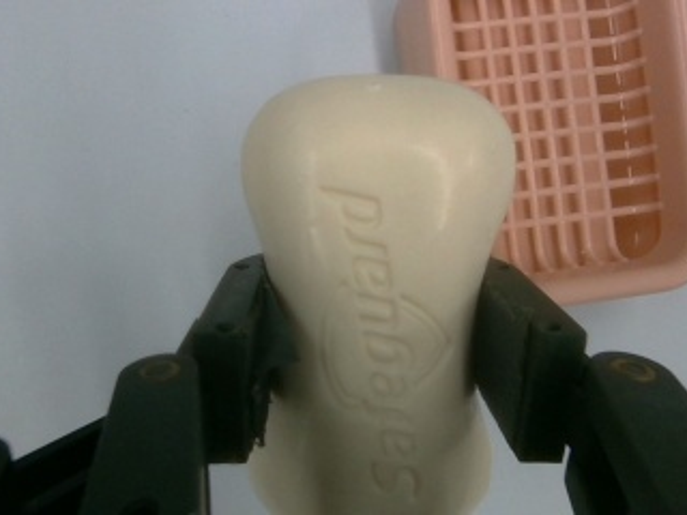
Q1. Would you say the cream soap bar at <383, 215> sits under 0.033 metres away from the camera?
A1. no

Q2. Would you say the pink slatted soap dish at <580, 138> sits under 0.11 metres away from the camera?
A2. no

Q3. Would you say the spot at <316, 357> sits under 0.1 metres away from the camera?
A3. yes

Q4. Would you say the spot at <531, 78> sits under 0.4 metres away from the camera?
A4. yes

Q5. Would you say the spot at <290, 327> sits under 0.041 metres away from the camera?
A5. no

